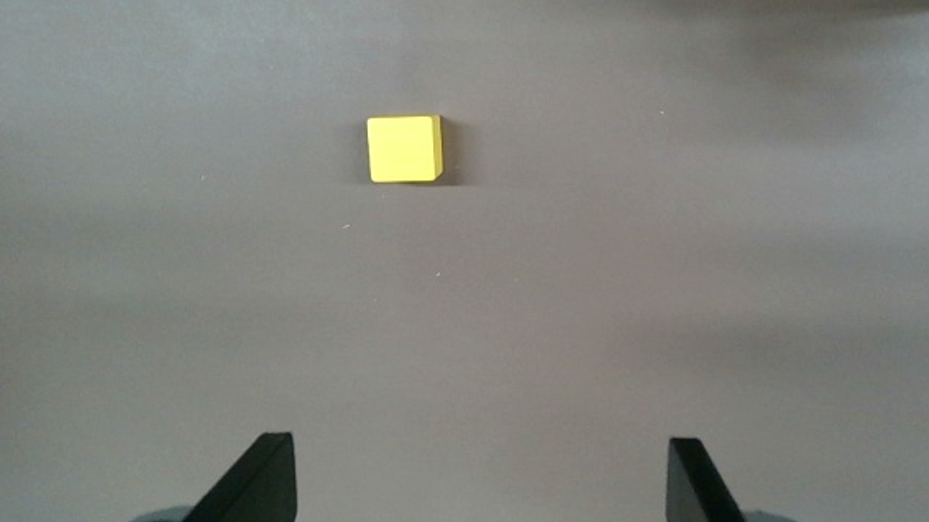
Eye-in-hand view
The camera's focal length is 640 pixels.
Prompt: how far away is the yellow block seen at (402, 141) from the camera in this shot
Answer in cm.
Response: ~48.1 cm

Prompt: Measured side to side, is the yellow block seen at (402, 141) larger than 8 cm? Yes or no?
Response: no

